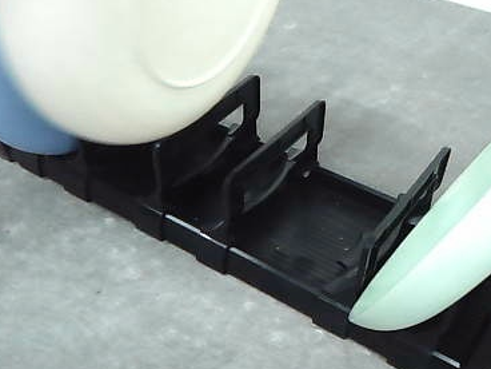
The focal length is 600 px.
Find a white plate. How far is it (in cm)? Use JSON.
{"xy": [124, 42], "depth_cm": 27.8}
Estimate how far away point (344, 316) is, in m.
0.349
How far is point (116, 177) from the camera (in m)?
0.428
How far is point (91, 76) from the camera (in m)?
0.282
